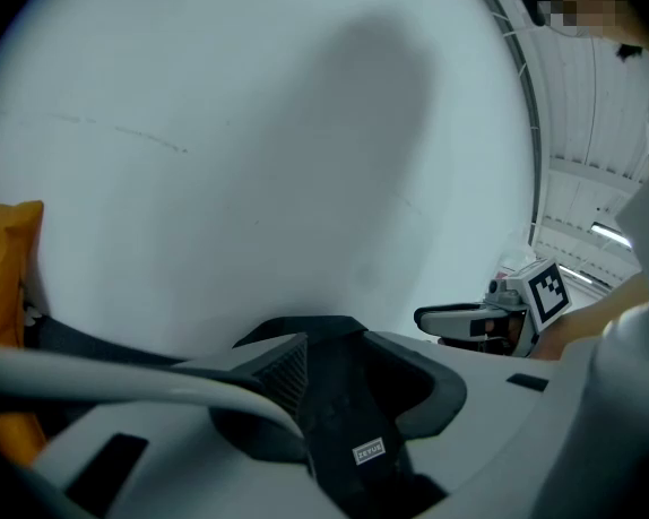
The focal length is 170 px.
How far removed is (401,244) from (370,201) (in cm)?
12.6

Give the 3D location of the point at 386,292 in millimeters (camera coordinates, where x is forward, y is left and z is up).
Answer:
(359, -135, -73)

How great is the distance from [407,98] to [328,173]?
0.207 m

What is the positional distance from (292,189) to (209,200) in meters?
0.094

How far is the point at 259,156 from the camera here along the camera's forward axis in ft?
0.533

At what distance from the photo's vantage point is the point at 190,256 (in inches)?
6.68

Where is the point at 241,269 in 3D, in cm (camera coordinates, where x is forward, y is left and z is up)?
(20.6, 10.6, -1.3)

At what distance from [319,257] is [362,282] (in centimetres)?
11.0

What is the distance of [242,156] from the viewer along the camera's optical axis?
155mm

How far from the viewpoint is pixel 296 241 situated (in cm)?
22.4

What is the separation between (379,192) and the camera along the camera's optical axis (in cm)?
25.0

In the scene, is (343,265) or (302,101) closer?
(302,101)

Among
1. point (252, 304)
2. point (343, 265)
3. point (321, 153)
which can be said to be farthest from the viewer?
point (343, 265)

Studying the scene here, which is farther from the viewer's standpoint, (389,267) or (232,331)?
(389,267)

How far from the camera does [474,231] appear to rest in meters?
0.476

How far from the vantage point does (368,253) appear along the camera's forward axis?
290 mm

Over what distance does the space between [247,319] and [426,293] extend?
1.546 feet

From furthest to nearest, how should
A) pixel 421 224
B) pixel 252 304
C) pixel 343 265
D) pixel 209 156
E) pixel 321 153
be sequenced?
pixel 421 224 > pixel 343 265 > pixel 252 304 > pixel 321 153 > pixel 209 156

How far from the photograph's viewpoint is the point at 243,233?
0.190 m

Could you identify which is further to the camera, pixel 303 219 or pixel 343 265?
pixel 343 265

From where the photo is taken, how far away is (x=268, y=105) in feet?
0.463

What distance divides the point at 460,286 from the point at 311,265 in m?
0.685

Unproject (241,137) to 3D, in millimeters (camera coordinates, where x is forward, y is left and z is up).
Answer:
(145, 89, 127)
